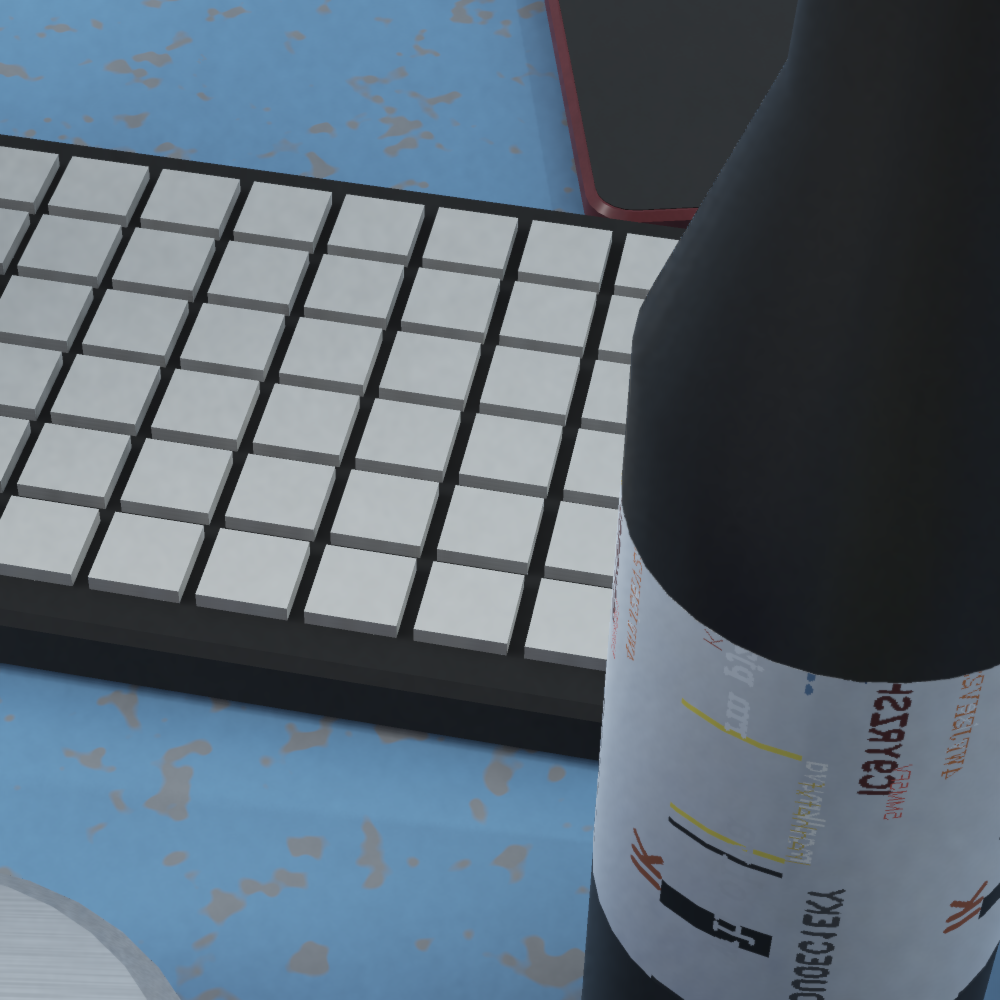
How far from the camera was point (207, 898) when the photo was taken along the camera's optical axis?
41.1 cm

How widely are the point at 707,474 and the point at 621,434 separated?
18.4cm

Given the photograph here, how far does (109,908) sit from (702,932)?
0.375 feet

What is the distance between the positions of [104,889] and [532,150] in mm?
208

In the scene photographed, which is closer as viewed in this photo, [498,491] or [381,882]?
[381,882]

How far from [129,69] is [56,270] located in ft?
0.298

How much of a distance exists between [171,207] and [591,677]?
144mm

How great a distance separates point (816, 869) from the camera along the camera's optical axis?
1.052ft

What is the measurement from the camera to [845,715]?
0.299 metres

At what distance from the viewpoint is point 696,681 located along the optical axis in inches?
12.11

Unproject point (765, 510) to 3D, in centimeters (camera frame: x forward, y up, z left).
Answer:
(28.1, -0.1, -2.9)

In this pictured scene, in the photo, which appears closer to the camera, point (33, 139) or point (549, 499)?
point (549, 499)

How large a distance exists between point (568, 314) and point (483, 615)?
0.079 metres

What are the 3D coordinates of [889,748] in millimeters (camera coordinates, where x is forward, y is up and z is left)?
(303, -29, -46)

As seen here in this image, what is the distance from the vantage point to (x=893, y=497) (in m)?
0.276

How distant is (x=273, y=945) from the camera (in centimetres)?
40.5

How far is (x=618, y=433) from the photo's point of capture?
0.468m

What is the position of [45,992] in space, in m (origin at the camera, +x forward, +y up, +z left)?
(0.269, -0.052, 0.048)

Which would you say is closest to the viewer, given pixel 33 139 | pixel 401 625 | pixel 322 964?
pixel 322 964

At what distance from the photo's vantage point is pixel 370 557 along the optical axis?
1.449 feet

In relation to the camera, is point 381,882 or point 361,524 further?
point 361,524

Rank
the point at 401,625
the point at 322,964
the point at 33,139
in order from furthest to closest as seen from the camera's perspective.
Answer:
the point at 33,139, the point at 401,625, the point at 322,964

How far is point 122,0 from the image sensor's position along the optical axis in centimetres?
58.7
